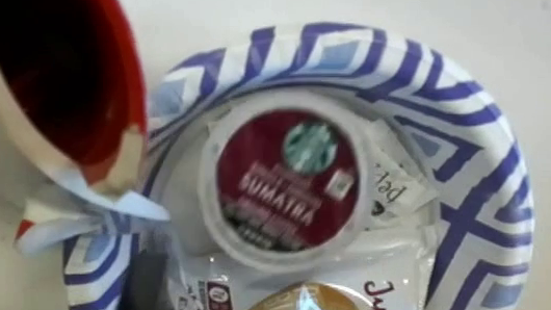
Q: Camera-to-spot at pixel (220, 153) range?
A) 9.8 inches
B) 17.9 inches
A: A
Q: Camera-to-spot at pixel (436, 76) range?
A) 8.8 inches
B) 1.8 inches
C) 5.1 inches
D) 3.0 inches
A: A
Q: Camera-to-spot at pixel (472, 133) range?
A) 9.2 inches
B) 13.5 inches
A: A
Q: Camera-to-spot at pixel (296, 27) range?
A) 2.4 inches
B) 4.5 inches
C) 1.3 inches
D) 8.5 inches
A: D
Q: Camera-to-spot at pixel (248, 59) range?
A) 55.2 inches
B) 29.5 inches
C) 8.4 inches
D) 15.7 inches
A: C
